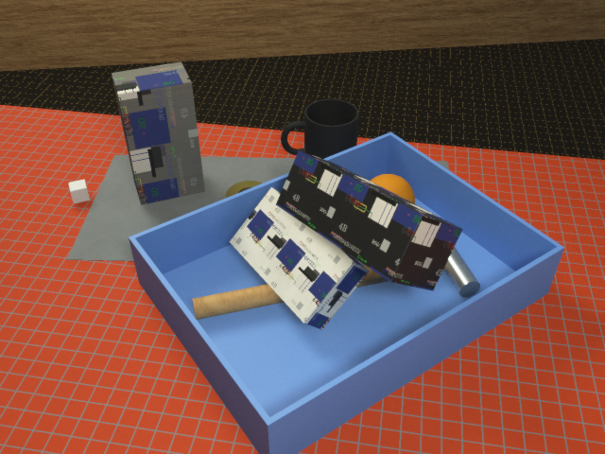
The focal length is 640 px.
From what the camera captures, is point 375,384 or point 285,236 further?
point 285,236

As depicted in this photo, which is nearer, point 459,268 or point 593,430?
point 593,430

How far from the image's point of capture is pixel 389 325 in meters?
0.728

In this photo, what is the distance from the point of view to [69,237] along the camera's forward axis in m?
0.850

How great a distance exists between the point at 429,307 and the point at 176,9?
8.672 feet

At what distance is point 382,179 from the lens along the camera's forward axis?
0.824 meters

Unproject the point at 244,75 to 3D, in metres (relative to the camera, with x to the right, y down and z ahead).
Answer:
(-0.281, -0.735, 3.078)

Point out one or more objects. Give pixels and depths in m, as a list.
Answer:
- box [160, 130]: 0.840 m

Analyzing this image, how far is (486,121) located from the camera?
9.029 feet

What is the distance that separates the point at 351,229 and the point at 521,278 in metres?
0.199

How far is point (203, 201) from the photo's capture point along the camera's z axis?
0.908m

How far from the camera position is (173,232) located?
764mm

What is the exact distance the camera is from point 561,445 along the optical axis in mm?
618

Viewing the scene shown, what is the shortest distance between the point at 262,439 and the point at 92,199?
48.6cm

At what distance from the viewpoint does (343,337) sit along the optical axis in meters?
0.715

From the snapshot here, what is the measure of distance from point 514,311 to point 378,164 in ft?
0.977

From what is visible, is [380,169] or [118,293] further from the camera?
[380,169]

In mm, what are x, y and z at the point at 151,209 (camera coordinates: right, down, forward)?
(-212, -25, 895)
